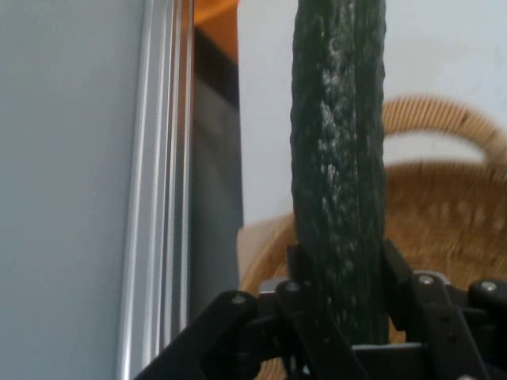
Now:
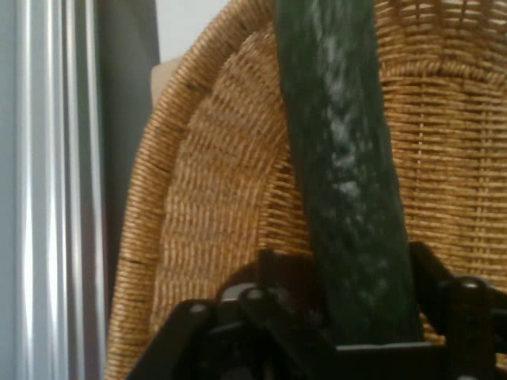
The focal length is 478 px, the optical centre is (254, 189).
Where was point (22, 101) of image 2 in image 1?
[132, 242]
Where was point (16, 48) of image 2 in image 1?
[130, 200]
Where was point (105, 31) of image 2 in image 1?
[198, 184]
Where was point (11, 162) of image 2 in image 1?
[118, 291]
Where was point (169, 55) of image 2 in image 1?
[251, 221]
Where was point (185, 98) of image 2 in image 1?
[266, 268]
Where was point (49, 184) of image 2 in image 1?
[146, 311]
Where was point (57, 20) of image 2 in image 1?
[163, 179]
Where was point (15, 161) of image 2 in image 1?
[121, 290]
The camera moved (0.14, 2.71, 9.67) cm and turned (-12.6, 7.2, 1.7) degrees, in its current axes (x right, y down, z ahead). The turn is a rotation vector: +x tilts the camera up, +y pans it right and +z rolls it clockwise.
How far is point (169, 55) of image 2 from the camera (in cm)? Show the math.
Same point in image 1: (251, 221)
Lens distortion: small
Corrected for the turn = (251, 221) rotated by (12.6, -7.2, -1.7) degrees = (189, 116)
Parallax in y = 116 - 55 = 61 px
Pixels from centre = 116 - 189 = -73 px
Depth = (focal length · move down - pixels from centre · move ahead) / parallax = (478 · 2.71 - (-73) · 9.67) / 61 = (1295.38 - (-705.91)) / 61 = 2001.29 / 61 = 32.8 cm
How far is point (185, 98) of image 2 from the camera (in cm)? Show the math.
Same point in image 1: (266, 268)
Lens distortion: small
Corrected for the turn = (266, 268) rotated by (12.6, -7.2, -1.7) degrees = (207, 163)
Parallax in y = 163 - 98 = 65 px
Pixels from centre = 163 - 189 = -26 px
Depth = (focal length · move down - pixels from centre · move ahead) / parallax = (478 · 2.71 - (-26) · 9.67) / 65 = (1295.38 - (-251.42)) / 65 = 1546.8 / 65 = 23.8 cm
